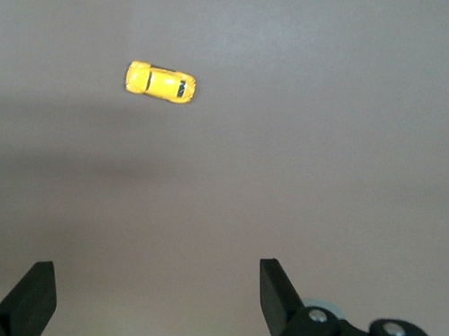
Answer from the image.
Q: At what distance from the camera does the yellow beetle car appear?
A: Depth: 51.7 cm.
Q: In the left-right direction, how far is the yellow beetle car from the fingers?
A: Close to 0.4 cm right.
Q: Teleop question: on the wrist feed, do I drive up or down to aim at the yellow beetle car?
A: I'd say up.
